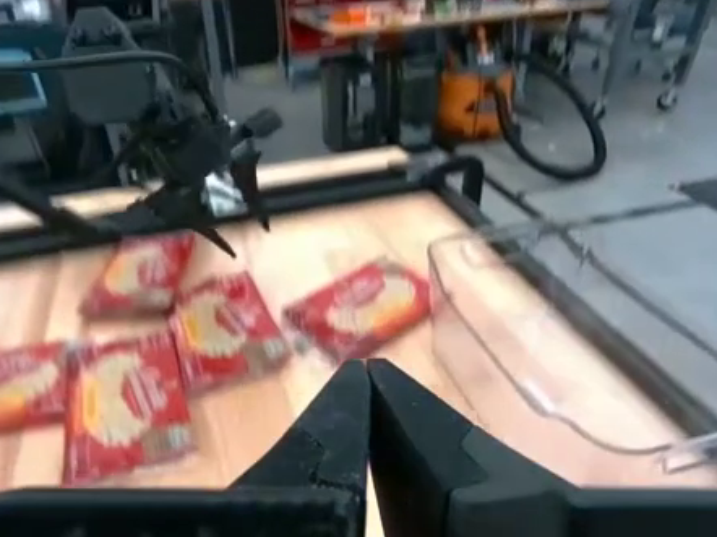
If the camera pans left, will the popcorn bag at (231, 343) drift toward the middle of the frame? yes
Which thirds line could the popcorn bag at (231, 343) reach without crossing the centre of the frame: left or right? left
